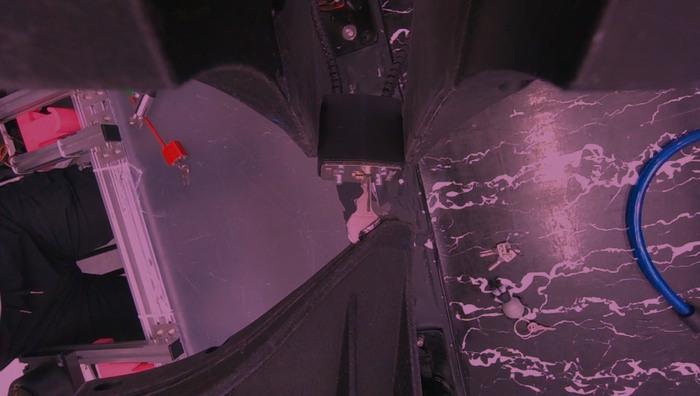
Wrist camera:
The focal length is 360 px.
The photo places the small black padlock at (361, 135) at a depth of 13.3 centimeters.
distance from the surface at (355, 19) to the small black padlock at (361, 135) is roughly 40.6 centimeters
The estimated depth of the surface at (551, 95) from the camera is 42.3 centimeters.
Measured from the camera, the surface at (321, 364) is 10.8 centimeters away.
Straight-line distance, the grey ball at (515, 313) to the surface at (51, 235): 93.9 centimeters.
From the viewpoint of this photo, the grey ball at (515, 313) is 46.5 centimeters away.
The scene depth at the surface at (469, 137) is 45.9 centimeters.
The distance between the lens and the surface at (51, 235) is 77.9 centimeters.
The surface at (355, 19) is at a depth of 47.9 centimeters.
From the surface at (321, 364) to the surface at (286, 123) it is 7.3 centimeters.
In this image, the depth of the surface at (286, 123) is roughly 10.2 centimeters.
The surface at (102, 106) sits 63.6 centimeters from the camera.
